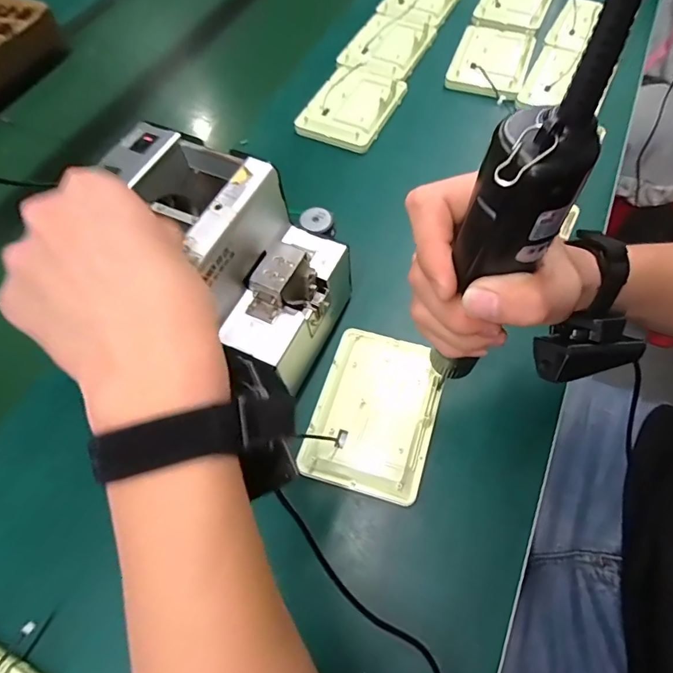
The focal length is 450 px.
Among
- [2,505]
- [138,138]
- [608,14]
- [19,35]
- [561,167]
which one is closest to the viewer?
[608,14]

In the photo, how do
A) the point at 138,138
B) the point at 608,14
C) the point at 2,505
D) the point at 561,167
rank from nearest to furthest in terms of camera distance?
the point at 608,14, the point at 561,167, the point at 138,138, the point at 2,505

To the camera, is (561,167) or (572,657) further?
(572,657)

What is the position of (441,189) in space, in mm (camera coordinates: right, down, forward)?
(48, -66, 198)

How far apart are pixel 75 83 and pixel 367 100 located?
407 millimetres

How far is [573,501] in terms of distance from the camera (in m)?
0.47

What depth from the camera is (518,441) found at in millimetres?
416

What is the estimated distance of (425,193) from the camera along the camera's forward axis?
0.20 meters

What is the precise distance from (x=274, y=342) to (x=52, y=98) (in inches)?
21.62

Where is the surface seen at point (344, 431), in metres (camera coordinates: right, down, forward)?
(0.008, 0.078, 0.372)

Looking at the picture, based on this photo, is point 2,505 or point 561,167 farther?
point 2,505

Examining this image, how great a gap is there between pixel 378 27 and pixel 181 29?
424 mm

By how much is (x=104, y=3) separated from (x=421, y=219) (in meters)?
0.84

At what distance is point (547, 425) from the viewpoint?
0.42m

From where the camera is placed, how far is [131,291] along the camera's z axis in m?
0.21

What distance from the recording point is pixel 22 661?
12.94 inches

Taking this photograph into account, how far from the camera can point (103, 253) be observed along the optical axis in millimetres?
213

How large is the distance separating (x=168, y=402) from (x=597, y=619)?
0.45m

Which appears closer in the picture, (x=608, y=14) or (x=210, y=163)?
(x=608, y=14)

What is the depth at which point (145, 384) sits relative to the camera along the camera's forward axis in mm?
191

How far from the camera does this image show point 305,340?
375 mm

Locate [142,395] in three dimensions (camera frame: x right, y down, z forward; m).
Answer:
(-0.077, 0.024, 0.189)

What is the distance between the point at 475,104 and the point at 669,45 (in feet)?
2.03
